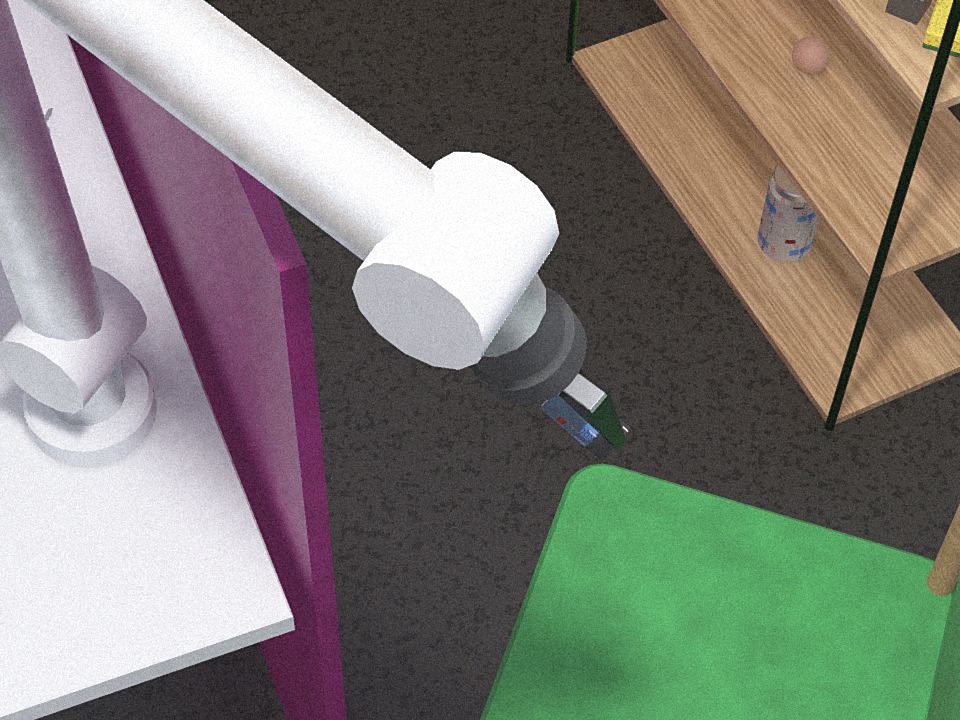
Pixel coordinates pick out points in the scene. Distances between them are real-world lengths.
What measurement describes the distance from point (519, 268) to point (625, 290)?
5.180 ft

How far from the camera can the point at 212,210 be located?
1.60 meters

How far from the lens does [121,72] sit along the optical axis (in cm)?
128.9

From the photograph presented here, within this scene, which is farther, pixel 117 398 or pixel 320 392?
pixel 320 392

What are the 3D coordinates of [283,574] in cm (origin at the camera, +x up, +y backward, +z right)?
(-21.3, -193.0, -19.5)

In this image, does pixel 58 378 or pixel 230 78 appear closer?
pixel 230 78

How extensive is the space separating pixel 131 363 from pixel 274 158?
2.274 ft

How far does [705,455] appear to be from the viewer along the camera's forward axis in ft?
8.64

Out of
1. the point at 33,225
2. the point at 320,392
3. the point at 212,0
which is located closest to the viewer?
the point at 33,225

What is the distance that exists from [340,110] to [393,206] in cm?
8.0

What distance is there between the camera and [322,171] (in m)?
1.23

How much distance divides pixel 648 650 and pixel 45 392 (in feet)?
2.13

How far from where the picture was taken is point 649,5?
312.0 cm

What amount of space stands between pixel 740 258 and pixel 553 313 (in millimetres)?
1542

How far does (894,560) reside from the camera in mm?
2020

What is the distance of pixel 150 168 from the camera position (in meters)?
1.96

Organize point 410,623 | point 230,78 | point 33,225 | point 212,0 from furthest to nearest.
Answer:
1. point 212,0
2. point 410,623
3. point 33,225
4. point 230,78

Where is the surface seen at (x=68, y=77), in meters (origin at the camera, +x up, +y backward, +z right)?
(0.312, -2.151, -0.454)

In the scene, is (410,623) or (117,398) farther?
(410,623)

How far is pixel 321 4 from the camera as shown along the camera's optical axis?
10.194 feet

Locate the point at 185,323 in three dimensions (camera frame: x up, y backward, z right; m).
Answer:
(0.039, -2.105, -0.318)

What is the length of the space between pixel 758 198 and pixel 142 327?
1307 mm

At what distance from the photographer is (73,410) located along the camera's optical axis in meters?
1.78
